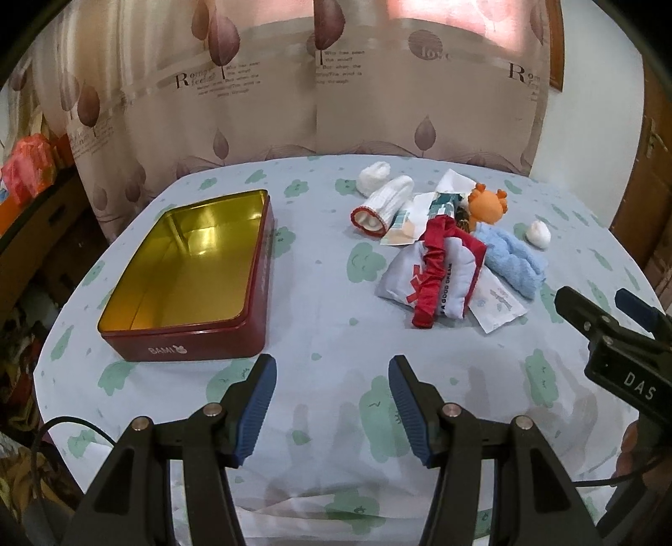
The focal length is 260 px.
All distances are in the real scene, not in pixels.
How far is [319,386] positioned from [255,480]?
3.49 inches

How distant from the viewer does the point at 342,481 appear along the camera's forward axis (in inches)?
5.38

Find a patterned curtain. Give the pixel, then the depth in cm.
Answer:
[293, 84], 42.7 cm

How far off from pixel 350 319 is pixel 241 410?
0.166 m

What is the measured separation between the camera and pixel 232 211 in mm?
352

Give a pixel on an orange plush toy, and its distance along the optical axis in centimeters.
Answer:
[487,206], 27.6 centimeters

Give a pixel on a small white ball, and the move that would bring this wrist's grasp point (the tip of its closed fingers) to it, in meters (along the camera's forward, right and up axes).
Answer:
(539, 234), offset (0.158, 0.313, 0.117)

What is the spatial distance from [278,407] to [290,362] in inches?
1.57

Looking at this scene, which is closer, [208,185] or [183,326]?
[183,326]

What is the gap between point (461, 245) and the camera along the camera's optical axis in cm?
22.3

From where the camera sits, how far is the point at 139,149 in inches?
18.88

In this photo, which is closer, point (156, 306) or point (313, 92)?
point (156, 306)

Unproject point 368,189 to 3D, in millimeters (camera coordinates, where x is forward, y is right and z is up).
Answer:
(390, 59, 160)

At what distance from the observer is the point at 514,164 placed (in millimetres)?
485

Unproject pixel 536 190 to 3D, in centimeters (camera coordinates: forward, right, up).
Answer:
(45.7, 51.4, 24.8)

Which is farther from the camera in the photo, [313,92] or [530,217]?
[313,92]

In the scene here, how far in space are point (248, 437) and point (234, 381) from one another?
134mm

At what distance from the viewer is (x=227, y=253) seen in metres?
0.319

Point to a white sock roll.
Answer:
(384,204)

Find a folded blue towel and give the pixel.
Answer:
(510, 258)

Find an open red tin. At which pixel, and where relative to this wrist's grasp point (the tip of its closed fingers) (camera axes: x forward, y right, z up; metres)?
(197, 289), offset (0.146, -0.159, 0.035)

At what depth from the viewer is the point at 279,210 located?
1.275 ft

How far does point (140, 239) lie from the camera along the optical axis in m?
0.373
